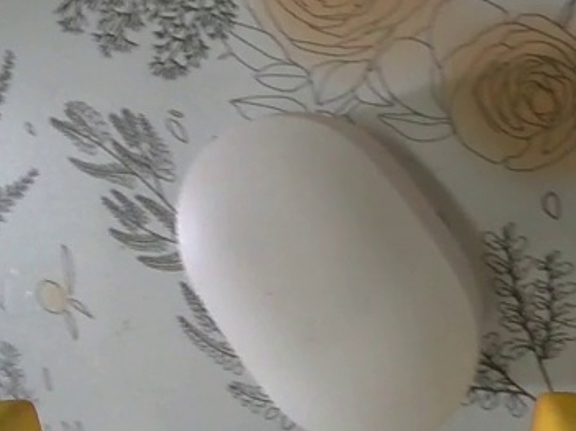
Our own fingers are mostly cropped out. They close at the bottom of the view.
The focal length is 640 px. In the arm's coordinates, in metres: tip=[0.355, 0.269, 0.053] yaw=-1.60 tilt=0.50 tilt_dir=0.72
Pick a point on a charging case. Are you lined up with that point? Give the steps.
Charging case: pixel (332, 284)
Where the gripper would land: (331, 370)
Gap right in the image ≈ 0.001 m
Gap up in the image ≈ 0.016 m
Image right, in the arm's axes = (cos(yaw), sin(yaw)) = (cos(-1.60), sin(-1.60)) = (-0.029, -1.000)
Image up, in the arm's axes = (-sin(yaw), cos(yaw)) = (1.000, -0.029)
Move = gap right * image right + gap up * image up = 0.001 * (-0.029, -1.000) + 0.016 * (1.000, -0.029) = (0.016, -0.001) m
New position = tip + move = (0.355, 0.269) + (0.016, -0.001) = (0.371, 0.268) m
Distance to move = sqrt(0.016^2 + (-0.001)^2) = 0.016 m
Lined up (within 0.02 m)? 0.016 < 0.02, so yes
